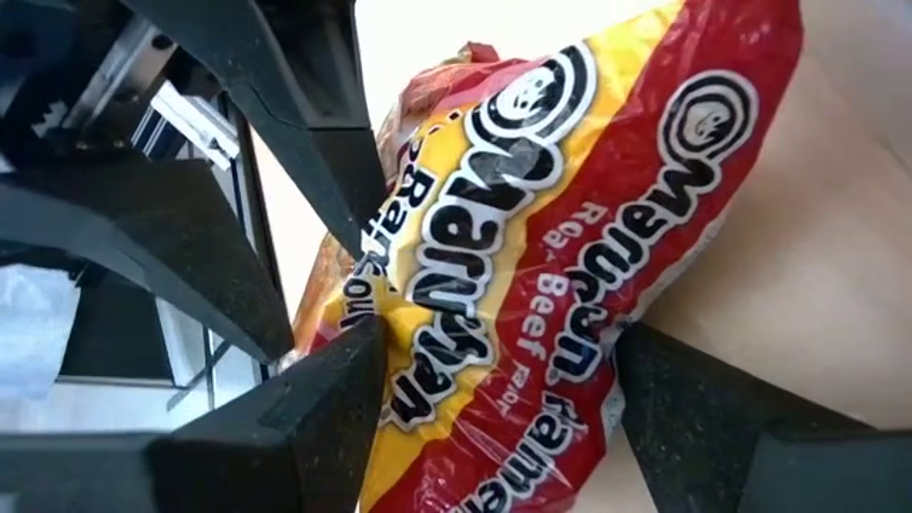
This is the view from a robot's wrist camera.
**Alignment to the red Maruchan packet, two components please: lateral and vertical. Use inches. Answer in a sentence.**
In the plane normal to the approach direction, the tool must move to align with the red Maruchan packet by 0 inches to the right and 2 inches up.

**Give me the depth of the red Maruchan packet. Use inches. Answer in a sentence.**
The red Maruchan packet lies at roughly 3 inches from the camera.

